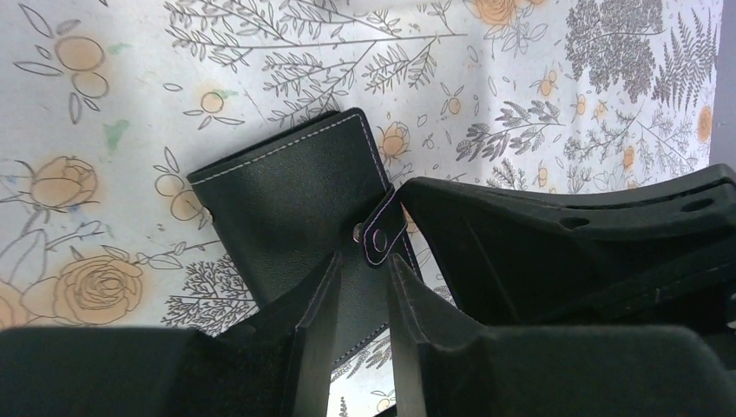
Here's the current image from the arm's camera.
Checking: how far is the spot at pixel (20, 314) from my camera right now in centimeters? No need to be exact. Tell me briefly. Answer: Maybe 12 cm.
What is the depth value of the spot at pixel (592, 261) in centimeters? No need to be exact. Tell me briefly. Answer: Approximately 13 cm.
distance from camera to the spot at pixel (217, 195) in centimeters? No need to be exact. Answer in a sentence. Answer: I'd estimate 14 cm.
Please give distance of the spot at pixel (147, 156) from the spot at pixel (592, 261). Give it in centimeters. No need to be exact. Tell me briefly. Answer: About 16 cm apart.
